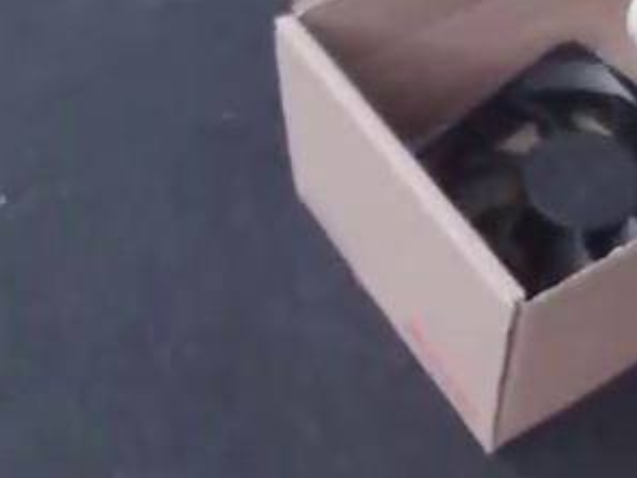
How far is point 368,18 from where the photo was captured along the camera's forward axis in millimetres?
386

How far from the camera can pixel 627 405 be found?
383 mm

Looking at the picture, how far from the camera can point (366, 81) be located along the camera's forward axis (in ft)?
1.351

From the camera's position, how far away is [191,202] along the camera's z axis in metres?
0.440

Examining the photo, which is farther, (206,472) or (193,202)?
(193,202)

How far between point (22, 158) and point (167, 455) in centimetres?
14.3

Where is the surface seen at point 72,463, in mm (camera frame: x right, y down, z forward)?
(-81, 74, 380)

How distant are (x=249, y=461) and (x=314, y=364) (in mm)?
41

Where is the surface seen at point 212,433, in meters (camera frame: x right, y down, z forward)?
(-0.035, 0.063, 0.385)

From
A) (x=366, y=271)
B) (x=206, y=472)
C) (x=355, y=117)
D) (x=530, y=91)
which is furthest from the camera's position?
(x=530, y=91)

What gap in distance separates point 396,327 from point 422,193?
0.284ft

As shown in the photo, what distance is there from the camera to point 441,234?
1.069ft

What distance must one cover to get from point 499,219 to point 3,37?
0.758 ft

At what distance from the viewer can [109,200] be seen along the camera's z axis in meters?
0.443

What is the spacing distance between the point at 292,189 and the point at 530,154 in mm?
90

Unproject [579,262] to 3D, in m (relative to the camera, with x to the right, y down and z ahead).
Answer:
(0.088, 0.008, 0.394)

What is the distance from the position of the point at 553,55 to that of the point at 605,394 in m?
0.132

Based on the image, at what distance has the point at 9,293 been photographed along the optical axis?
0.420 metres

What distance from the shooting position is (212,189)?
44.3cm

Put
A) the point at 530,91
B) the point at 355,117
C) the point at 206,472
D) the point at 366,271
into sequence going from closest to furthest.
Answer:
the point at 355,117, the point at 206,472, the point at 366,271, the point at 530,91

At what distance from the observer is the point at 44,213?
440mm

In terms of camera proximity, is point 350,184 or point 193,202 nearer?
point 350,184
